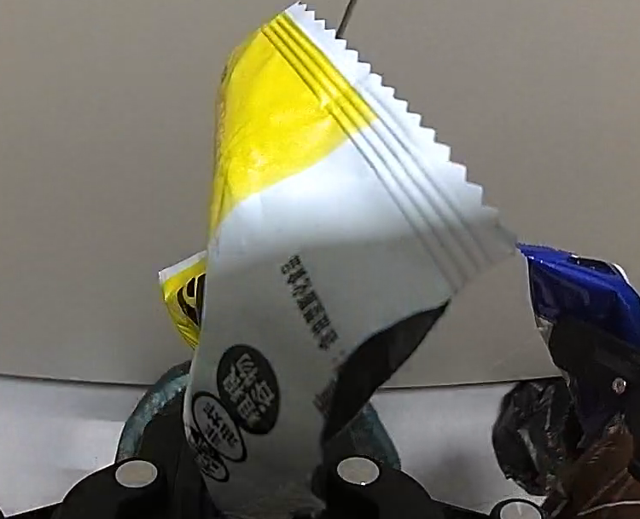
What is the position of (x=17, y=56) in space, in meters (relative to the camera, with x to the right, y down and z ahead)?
(-0.128, -0.089, 0.187)

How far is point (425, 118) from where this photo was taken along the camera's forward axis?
25.9cm

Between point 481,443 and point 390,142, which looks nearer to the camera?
point 390,142

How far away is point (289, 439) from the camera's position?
0.210ft

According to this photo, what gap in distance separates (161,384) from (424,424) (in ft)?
1.618

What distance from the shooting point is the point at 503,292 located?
1.552 feet

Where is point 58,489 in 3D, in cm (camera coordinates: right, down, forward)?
(-33.6, 31.1, 58.6)

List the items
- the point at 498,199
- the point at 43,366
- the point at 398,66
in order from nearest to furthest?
the point at 398,66 → the point at 498,199 → the point at 43,366

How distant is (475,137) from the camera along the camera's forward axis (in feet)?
0.903

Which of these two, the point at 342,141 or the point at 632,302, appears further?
the point at 632,302

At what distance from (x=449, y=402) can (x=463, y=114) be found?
26.85 inches

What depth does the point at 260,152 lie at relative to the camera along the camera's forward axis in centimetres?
6.1

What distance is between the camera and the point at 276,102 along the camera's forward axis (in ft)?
0.208

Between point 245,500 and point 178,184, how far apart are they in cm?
23.3

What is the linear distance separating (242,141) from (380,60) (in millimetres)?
181

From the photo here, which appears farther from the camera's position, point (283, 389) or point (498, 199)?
point (498, 199)

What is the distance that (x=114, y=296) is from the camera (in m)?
0.392

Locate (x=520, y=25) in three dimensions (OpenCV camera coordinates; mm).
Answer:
(94, -104, 209)

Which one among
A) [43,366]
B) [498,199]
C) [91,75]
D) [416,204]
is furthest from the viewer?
[43,366]

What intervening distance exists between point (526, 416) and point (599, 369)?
742 millimetres

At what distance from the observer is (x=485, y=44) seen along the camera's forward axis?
0.220 meters

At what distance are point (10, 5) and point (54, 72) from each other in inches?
1.60

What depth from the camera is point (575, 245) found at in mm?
401
